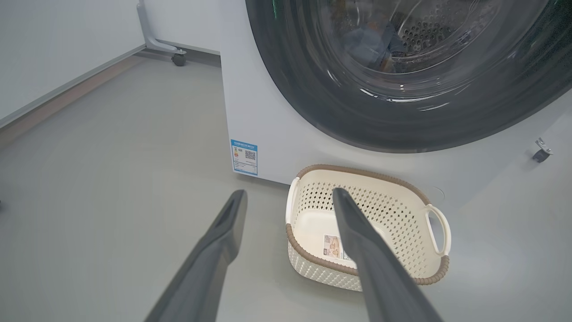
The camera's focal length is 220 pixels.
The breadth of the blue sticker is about 0.06 meters.
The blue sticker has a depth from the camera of 0.53 meters.
